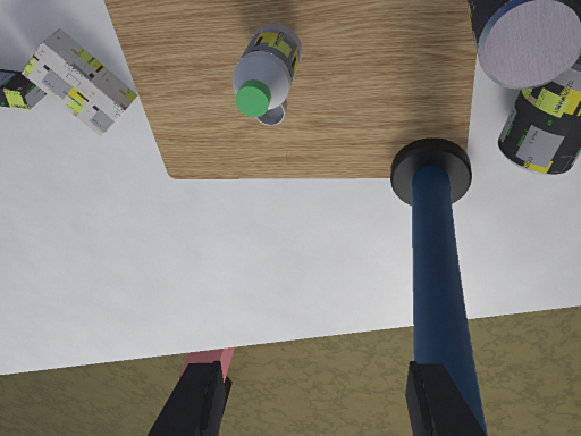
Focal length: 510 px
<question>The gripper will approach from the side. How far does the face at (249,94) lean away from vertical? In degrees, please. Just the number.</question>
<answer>90</answer>
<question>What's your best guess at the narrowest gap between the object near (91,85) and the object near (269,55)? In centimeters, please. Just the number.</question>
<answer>15.3</answer>
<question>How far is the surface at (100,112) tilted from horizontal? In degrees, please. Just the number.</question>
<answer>0</answer>
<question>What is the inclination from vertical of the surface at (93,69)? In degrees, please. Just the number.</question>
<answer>0</answer>
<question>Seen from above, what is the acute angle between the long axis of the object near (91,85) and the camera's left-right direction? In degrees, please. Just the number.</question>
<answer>45</answer>
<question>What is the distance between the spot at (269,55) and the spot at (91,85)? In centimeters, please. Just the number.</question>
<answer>22.0</answer>
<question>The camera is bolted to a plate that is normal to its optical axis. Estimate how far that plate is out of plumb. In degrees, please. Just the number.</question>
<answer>47</answer>
